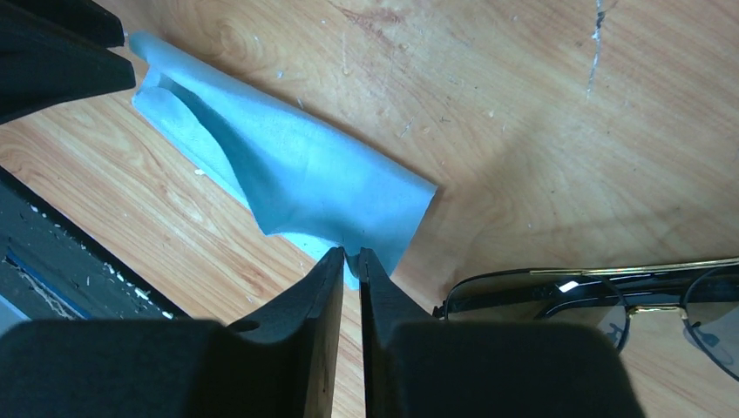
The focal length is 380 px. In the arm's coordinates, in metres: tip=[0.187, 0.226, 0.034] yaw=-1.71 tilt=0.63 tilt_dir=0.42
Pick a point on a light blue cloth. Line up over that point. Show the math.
Light blue cloth: at (324, 191)
Where the gripper would land: (364, 241)
Error right in the picture ~ -0.019 m
Error up in the picture ~ 0.021 m
Picture right, in the arm's axes = (cos(yaw), sin(yaw)) = (cos(-1.71), sin(-1.71)) = (-0.139, -0.990)
Picture up, in the arm's axes = (-sin(yaw), cos(yaw)) = (0.990, -0.139)
Move = error right * picture right + error up * picture up = -0.019 * (-0.139, -0.990) + 0.021 * (0.990, -0.139) = (0.023, 0.016) m
New position = tip + move = (0.187, 0.226) + (0.023, 0.016) = (0.210, 0.242) m
Distance to move = sqrt(0.023**2 + 0.016**2) = 0.028 m
Lined up before the move (within 0.02 m)? 0.028 >= 0.02, so no
